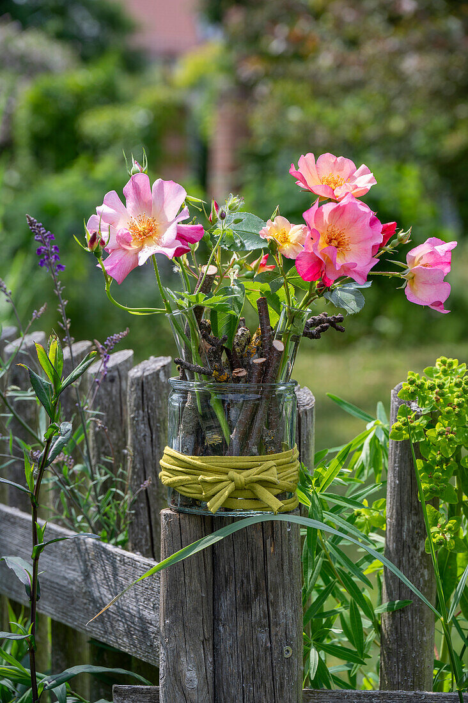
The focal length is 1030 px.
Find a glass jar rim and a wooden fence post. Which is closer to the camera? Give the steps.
Glass jar rim: at (230, 386), depth ≈ 79.3 cm
Wooden fence post: at (416, 567), depth ≈ 95.2 cm
Comparison: 79.3 < 95.2
Closer: glass jar rim
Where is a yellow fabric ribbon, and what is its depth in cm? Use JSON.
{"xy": [234, 480], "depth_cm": 79.1}
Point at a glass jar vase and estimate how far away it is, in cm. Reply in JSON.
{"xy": [231, 448], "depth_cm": 80.4}
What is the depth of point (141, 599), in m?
1.00
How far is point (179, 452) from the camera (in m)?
0.82
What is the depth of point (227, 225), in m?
0.77
